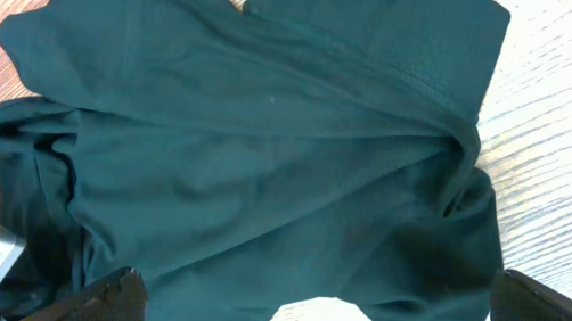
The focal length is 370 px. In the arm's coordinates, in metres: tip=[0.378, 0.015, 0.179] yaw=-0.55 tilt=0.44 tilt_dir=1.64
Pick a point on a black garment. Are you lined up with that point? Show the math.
Black garment: pixel (237, 156)
Where the gripper would land: (383, 183)
Offset right in the image ≈ -0.115 m
Offset up in the image ≈ 0.016 m
Image right, in the arm's axes = (cos(yaw), sin(yaw)) = (cos(-0.55), sin(-0.55)) = (0.853, -0.523)
Image up, in the arm's axes = (-sin(yaw), cos(yaw)) = (0.523, 0.853)
Move = offset right × image right + offset up × image up = -0.115 × (0.853, -0.523) + 0.016 × (0.523, 0.853) = (-0.090, 0.074) m
New position = tip + move = (0.378, 0.015) + (-0.090, 0.074) = (0.288, 0.089) m
Length of the move = √((-0.090)² + 0.074²) = 0.117 m
Lined up (within 0.02 m)? 0.117 ≥ 0.02, so no
